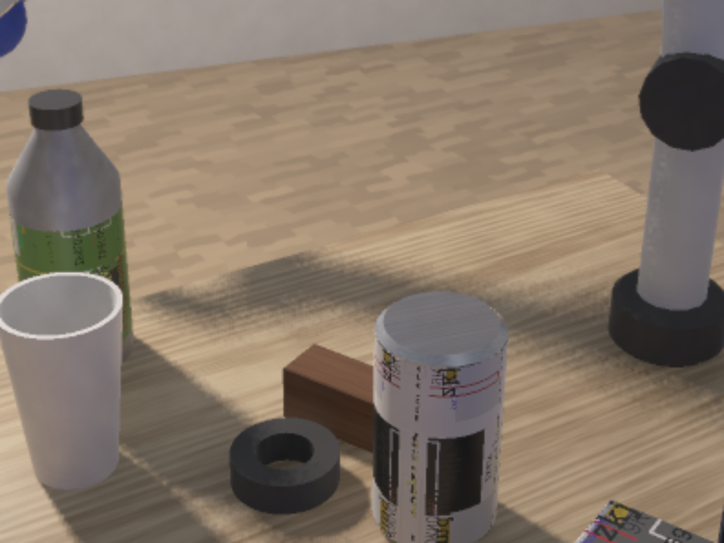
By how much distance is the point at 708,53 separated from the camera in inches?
30.01

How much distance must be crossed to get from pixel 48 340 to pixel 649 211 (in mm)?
368

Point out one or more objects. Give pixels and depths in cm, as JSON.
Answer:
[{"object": "can", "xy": [437, 419], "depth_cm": 66.3}]

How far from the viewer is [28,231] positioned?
79.8cm

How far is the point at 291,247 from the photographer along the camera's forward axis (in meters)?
2.655

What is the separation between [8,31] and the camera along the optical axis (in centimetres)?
97.5

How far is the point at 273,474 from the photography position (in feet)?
2.413

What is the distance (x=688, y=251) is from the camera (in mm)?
827

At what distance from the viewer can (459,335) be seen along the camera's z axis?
66.4 centimetres

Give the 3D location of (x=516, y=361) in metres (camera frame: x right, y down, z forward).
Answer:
(0.097, 0.056, 0.861)

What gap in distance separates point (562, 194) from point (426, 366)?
0.441 meters

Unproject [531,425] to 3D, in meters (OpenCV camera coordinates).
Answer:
(0.099, 0.090, 0.804)

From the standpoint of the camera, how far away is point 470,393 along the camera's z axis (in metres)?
0.659
